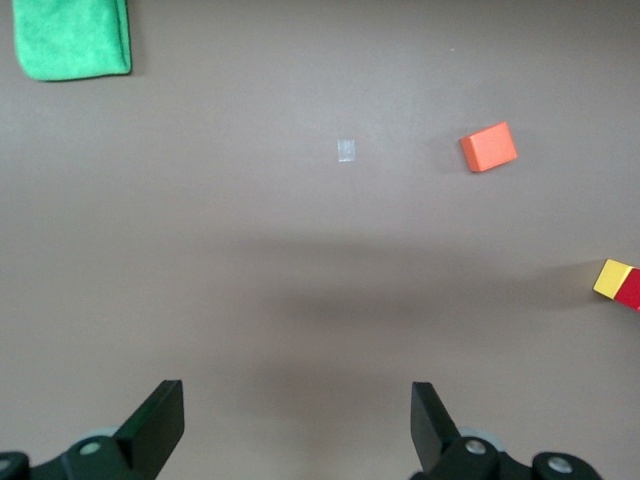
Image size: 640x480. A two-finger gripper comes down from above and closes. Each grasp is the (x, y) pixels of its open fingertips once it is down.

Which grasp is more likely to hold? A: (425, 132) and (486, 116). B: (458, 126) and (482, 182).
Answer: B

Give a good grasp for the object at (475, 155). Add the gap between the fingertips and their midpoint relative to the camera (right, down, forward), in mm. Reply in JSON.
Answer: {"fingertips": [[476, 123], [491, 172]], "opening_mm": 70, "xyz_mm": [221, -131, 530]}

